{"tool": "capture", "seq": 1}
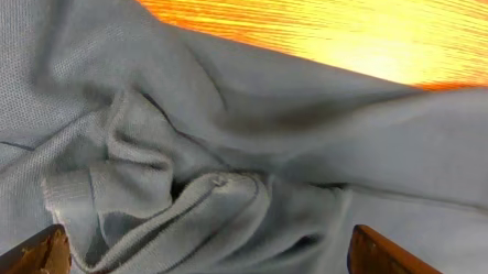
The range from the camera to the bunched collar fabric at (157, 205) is 19.9 cm.
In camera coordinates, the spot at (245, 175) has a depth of 22.1 cm.
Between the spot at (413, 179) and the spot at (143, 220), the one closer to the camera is the spot at (143, 220).
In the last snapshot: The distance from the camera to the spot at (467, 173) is 31.7 cm.
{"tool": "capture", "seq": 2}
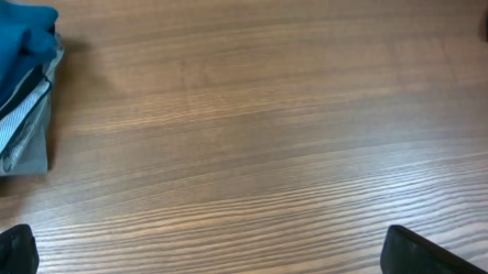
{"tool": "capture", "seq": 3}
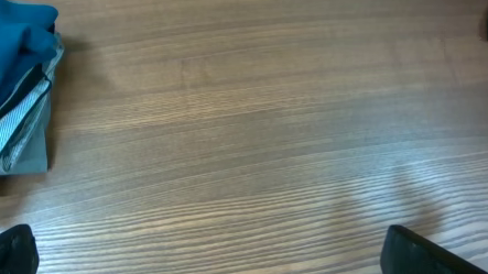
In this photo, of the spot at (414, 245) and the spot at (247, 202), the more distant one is the spot at (247, 202).
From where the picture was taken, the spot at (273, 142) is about 53.7 cm away.
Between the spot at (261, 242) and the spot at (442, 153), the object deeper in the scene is the spot at (442, 153).
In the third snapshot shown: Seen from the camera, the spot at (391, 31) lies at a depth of 65.3 cm.
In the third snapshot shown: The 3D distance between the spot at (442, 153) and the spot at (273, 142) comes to 27.6 cm.
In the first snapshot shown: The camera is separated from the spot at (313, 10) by 22.3 cm.
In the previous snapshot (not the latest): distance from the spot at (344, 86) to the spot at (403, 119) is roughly 10.9 cm
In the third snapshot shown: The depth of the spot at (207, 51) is 56.2 cm.
